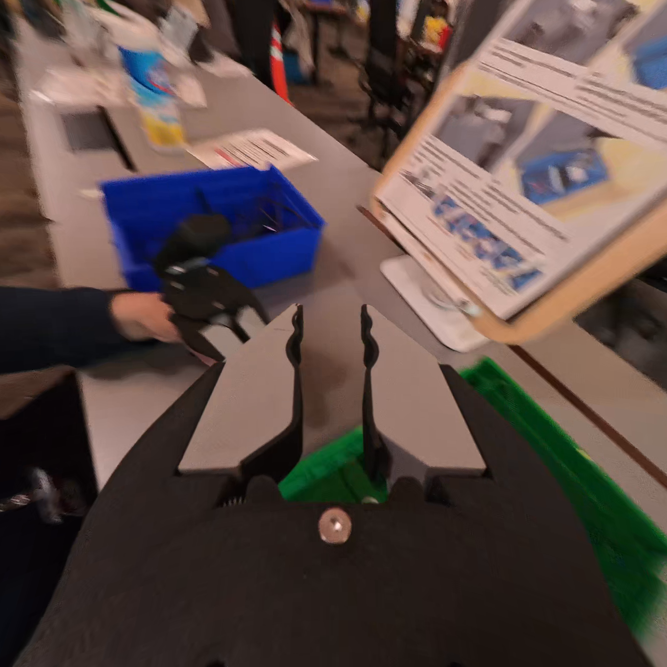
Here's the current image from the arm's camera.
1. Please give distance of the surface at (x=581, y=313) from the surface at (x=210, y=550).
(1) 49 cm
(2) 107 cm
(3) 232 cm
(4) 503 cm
(3) 232 cm
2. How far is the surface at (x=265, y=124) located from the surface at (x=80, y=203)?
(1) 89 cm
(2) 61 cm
(2) 61 cm
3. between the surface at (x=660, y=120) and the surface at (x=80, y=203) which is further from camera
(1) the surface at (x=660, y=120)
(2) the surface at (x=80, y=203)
(2) the surface at (x=80, y=203)
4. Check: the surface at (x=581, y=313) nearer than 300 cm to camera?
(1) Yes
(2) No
(1) Yes
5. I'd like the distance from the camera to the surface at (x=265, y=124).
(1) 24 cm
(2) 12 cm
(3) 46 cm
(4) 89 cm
(4) 89 cm
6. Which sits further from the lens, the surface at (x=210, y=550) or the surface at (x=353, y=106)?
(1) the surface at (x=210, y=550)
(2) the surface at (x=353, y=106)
(2) the surface at (x=353, y=106)
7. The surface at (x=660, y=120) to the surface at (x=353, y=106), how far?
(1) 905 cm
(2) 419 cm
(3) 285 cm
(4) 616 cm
(2) 419 cm
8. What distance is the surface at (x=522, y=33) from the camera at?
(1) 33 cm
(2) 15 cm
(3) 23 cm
(1) 33 cm
